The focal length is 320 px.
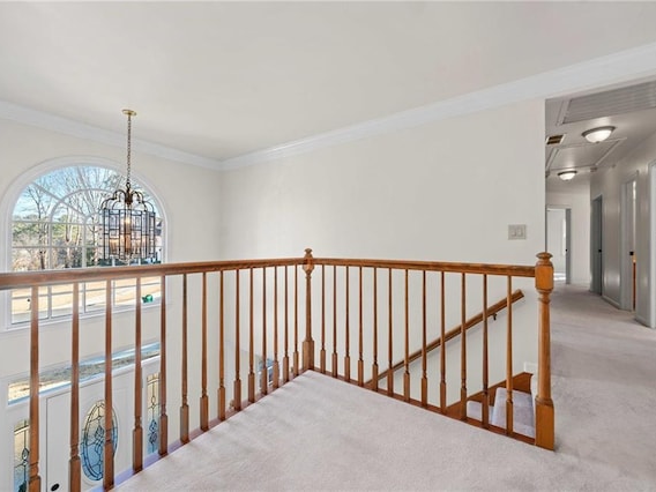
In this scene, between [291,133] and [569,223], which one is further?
[569,223]

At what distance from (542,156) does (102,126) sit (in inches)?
171

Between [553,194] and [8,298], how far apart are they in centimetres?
944

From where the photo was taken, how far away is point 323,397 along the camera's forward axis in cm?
204

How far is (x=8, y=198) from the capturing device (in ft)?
9.87

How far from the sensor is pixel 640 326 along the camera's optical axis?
3521 millimetres

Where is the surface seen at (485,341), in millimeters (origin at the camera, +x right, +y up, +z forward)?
(837, -505, 1664)

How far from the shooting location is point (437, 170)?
291cm

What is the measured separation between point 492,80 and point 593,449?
8.10 ft

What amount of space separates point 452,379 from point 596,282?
5.01m

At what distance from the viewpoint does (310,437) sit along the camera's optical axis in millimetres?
1638

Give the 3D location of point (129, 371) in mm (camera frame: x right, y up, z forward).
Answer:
(-2495, -1578, 4004)

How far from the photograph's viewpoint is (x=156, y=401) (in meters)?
4.37

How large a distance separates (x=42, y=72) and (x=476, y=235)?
366 centimetres

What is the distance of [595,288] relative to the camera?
5.88 m

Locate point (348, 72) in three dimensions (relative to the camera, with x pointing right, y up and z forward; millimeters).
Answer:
(153, 1313, 2379)

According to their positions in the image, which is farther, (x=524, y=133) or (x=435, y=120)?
(x=435, y=120)

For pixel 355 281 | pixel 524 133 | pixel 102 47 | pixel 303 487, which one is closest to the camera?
pixel 303 487

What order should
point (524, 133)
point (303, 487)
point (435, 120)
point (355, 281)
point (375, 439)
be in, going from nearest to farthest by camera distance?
point (303, 487) < point (375, 439) < point (524, 133) < point (435, 120) < point (355, 281)

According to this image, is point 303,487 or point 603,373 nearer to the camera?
point 303,487

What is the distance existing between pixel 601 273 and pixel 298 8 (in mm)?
6630

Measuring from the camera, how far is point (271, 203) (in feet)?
14.1

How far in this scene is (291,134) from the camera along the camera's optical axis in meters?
3.72
